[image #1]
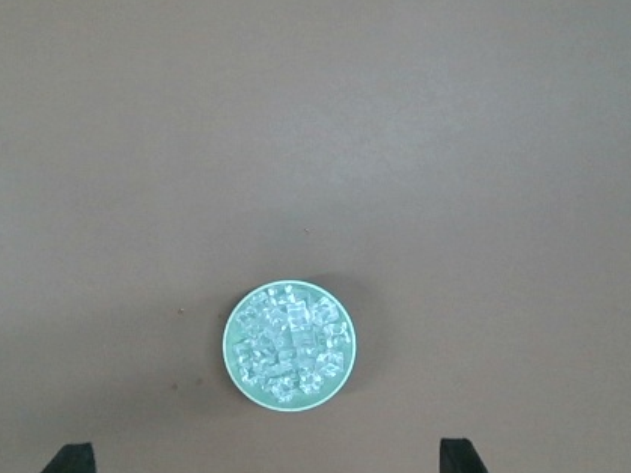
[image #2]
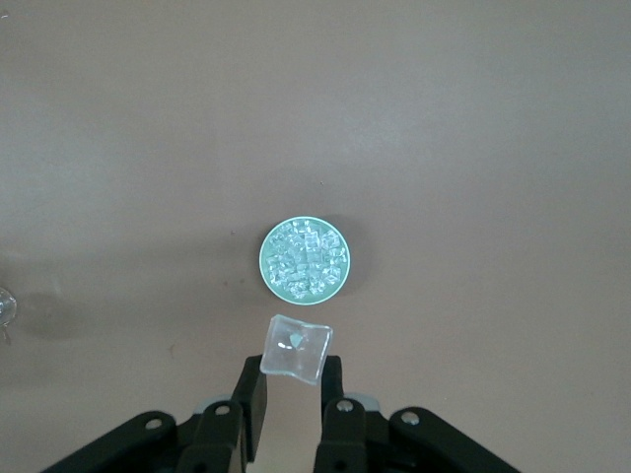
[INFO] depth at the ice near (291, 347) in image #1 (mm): 603
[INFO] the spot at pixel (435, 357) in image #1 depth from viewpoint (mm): 645
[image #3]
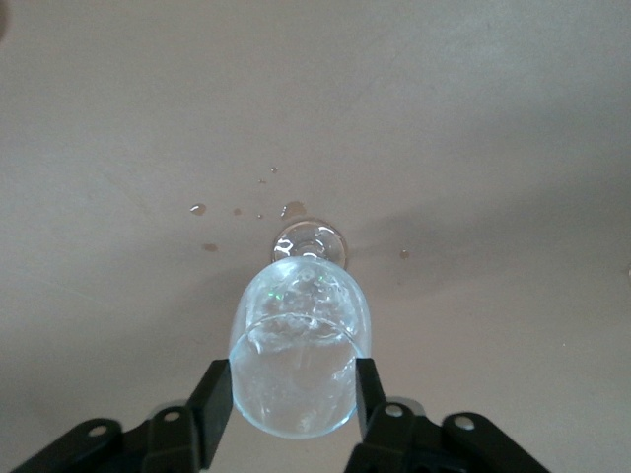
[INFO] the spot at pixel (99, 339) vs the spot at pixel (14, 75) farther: spot at pixel (99, 339)
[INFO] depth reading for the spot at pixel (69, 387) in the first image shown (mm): 640
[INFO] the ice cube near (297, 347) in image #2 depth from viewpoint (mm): 166
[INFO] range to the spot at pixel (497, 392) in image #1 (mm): 649
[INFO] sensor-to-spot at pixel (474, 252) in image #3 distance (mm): 358
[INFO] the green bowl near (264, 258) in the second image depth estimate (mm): 573
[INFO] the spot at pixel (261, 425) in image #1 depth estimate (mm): 646
